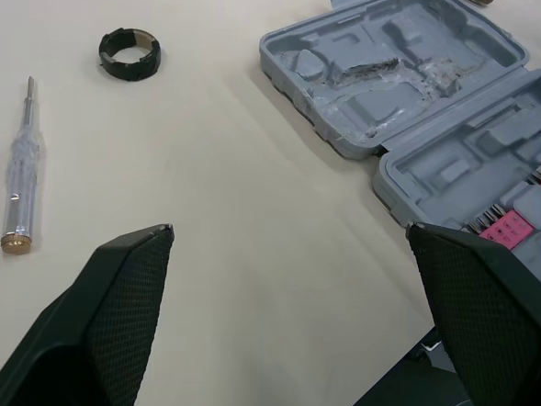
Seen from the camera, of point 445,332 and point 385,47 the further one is point 385,47.
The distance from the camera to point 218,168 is 225 mm.
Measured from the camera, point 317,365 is 174 mm away.
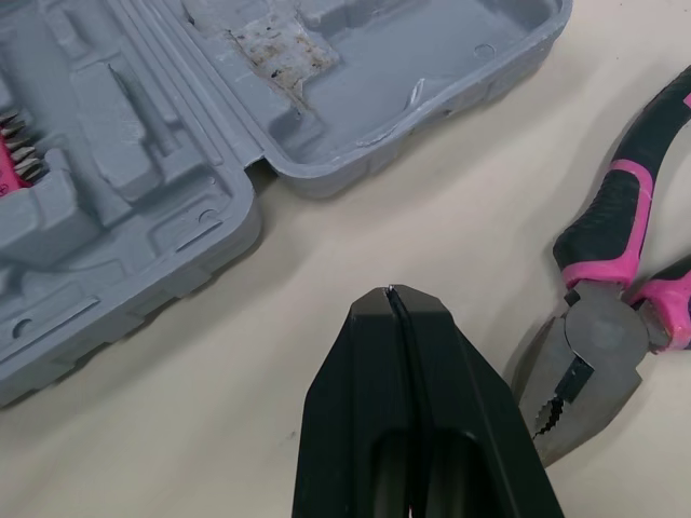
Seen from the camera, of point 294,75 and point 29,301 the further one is point 294,75.
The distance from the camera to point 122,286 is 124 mm.
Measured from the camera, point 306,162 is 153 mm away.
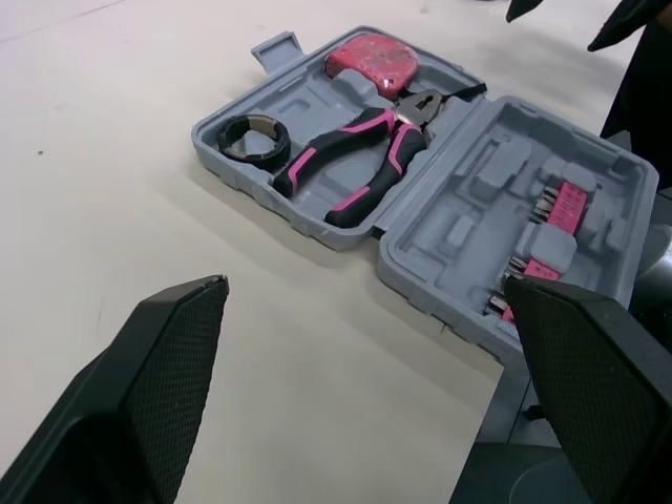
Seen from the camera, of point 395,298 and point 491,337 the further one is point 395,298.
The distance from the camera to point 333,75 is 308 mm.
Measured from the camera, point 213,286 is 89 mm away.
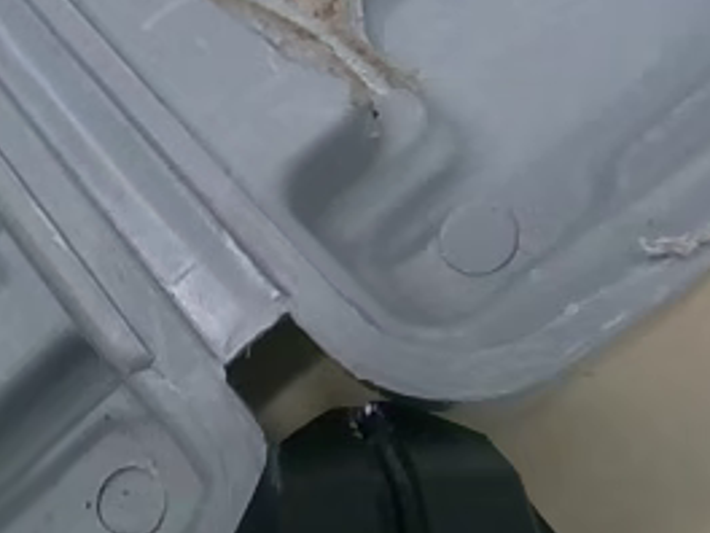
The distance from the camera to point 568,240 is 101 mm.
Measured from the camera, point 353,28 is 118 mm away.
